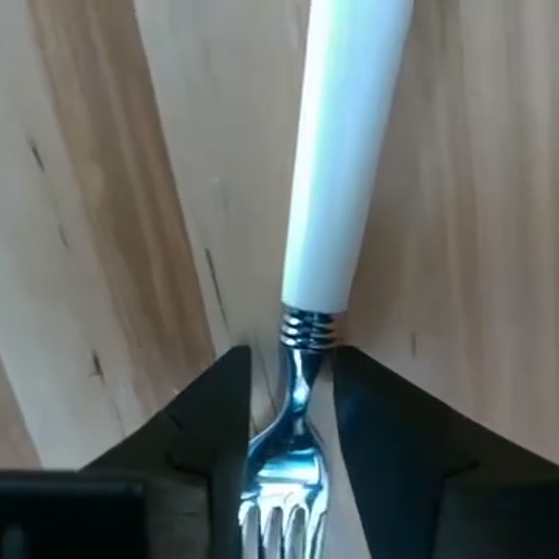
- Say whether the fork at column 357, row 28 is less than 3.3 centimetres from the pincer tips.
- no
